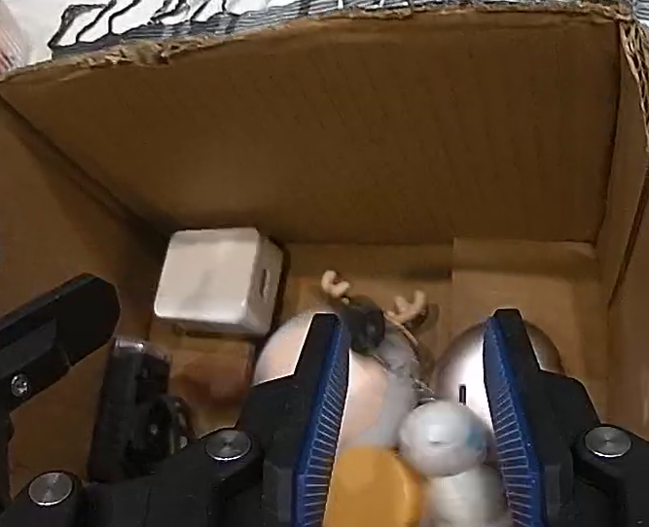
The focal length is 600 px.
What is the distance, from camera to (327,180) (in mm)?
230

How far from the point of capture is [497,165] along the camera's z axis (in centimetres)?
19.9

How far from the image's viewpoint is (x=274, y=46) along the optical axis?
0.161 m

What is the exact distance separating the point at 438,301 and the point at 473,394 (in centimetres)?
6.1

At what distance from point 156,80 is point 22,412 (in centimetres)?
15.0

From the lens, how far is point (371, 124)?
189 millimetres

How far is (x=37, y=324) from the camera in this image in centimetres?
12.8

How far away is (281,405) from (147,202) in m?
0.205

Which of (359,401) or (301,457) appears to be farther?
(359,401)

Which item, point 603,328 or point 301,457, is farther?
point 603,328

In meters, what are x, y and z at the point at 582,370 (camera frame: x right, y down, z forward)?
(0.103, 0.047, 0.227)

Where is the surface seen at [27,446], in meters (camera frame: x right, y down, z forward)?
(-0.128, 0.081, 0.228)

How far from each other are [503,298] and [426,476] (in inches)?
3.48

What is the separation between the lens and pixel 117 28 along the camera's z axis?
0.446m

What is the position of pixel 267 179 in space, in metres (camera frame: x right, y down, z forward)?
(-0.023, -0.033, 0.238)

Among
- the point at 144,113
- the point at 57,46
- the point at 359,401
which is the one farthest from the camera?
the point at 57,46

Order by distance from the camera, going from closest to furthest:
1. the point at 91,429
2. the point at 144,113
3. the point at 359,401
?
the point at 144,113, the point at 359,401, the point at 91,429

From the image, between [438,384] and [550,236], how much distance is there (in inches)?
3.20

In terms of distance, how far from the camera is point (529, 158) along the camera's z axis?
191 mm

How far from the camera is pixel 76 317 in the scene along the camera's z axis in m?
0.138

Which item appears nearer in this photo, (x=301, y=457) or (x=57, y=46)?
(x=301, y=457)

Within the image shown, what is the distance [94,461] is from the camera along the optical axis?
0.260 metres

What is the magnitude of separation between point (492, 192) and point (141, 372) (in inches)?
6.97
